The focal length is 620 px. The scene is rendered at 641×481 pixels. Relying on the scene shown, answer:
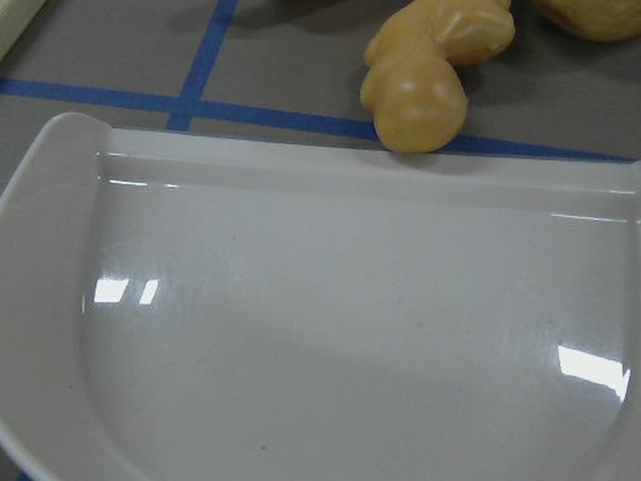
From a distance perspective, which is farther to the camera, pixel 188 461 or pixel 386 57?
pixel 386 57

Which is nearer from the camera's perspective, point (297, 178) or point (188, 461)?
point (188, 461)

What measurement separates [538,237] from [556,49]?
4.19 inches

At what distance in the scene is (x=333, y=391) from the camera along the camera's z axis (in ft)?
0.659

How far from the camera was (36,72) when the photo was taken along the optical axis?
0.284m

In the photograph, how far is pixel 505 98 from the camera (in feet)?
0.893

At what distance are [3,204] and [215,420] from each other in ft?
0.344

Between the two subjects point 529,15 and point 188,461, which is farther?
point 529,15

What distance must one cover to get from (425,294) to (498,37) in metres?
0.115

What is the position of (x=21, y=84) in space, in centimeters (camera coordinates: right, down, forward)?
(-13.8, -7.2, 28.0)

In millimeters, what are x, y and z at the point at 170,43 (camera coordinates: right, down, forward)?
(-72, -94, 294)

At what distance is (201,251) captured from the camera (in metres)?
0.230

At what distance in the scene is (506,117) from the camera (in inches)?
10.49

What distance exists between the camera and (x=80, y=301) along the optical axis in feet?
0.713

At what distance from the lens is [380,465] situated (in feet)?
0.618

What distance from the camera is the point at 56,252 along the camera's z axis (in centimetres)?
22.0

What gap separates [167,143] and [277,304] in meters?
0.085

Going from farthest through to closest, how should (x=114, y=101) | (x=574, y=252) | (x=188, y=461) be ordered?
(x=114, y=101)
(x=574, y=252)
(x=188, y=461)

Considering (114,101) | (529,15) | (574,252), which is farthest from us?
(529,15)

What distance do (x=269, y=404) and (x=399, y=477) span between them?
0.046 metres

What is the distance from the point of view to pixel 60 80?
28.1cm

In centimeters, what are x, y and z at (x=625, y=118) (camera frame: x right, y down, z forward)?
(12.8, -5.1, 26.6)

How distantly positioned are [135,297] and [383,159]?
110 mm
